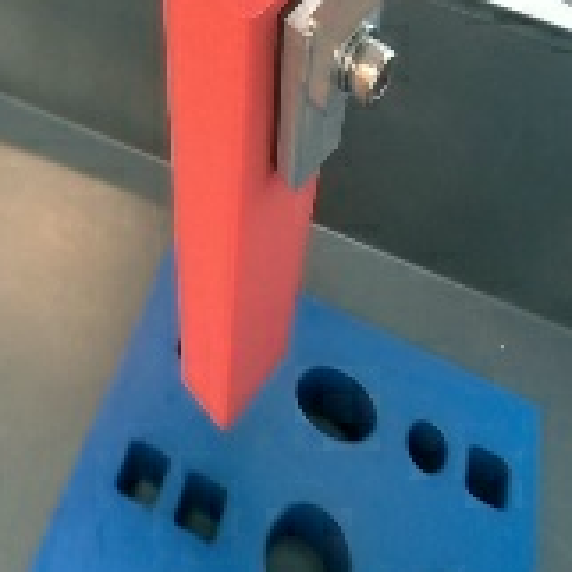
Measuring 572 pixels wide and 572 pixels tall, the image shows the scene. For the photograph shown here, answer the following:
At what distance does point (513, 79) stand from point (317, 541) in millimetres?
236

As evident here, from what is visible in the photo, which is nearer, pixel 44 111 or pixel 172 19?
pixel 172 19

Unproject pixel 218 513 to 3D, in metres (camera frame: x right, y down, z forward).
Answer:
(-0.038, 0.094, 0.312)

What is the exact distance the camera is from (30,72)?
0.426m

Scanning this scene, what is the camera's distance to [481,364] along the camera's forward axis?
406 millimetres

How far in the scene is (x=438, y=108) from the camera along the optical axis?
0.369 metres

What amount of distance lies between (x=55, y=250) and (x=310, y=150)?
0.310 m

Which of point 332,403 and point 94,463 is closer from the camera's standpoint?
point 94,463

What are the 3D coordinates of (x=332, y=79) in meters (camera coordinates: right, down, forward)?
(0.009, -0.032, 0.114)

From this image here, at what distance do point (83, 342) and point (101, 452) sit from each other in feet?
0.308

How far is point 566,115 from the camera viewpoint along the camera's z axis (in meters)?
0.350

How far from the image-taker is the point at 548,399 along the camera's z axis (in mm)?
402

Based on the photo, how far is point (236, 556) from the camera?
0.912ft

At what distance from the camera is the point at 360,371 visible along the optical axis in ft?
1.086

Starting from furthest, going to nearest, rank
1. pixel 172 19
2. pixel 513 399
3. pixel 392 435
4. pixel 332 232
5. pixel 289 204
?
pixel 332 232
pixel 513 399
pixel 392 435
pixel 289 204
pixel 172 19

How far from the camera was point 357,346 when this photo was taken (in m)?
0.337

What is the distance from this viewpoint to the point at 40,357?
35.5 centimetres

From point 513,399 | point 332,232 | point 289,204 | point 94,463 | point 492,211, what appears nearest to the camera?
point 289,204

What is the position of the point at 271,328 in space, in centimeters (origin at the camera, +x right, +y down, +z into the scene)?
(-0.5, 1.1, 20.2)

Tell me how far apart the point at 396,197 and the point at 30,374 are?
0.882ft

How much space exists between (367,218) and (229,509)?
20.6cm

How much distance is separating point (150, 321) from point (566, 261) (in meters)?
0.284

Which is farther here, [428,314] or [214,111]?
[428,314]
